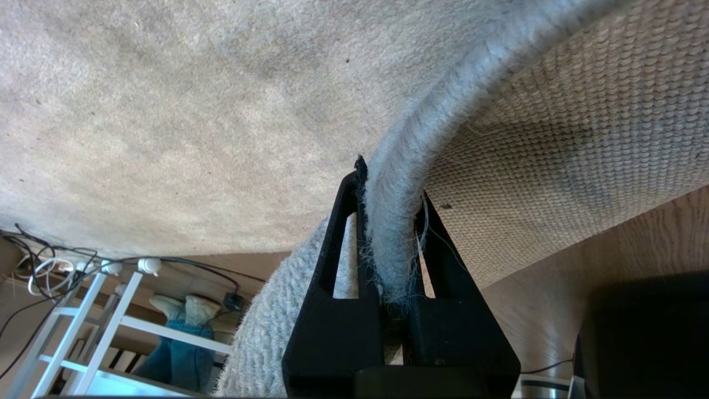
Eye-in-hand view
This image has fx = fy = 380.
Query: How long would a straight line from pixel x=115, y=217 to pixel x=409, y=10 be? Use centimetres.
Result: about 70.1 centimetres
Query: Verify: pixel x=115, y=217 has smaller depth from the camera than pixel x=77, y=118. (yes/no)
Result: no
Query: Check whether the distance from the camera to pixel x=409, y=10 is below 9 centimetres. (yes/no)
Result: no
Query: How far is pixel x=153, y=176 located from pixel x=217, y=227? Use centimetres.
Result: about 15.7 centimetres
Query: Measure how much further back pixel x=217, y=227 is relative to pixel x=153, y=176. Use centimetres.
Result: about 13.0 centimetres
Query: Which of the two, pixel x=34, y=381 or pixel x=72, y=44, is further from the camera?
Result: pixel x=34, y=381
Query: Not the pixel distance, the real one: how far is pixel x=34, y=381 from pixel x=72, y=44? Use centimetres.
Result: about 134.7 centimetres
